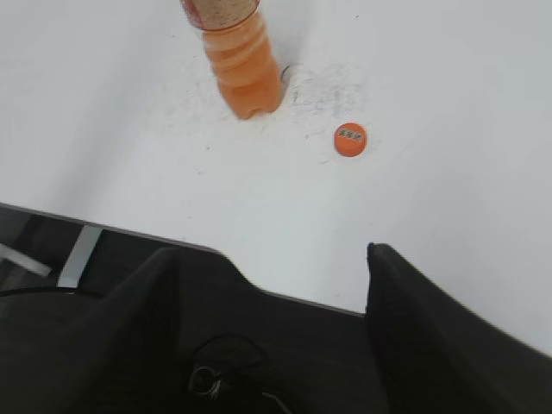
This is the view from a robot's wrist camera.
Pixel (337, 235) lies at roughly thirty-five centimetres from the camera.
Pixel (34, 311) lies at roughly one hundred twenty-nine centimetres from the camera.
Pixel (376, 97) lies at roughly forty centimetres from the camera.
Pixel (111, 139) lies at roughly forty-three centimetres from the camera.
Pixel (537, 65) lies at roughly thirty-eight centimetres from the camera.
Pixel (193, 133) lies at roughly forty-two centimetres from the camera.
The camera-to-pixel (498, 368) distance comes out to six centimetres.
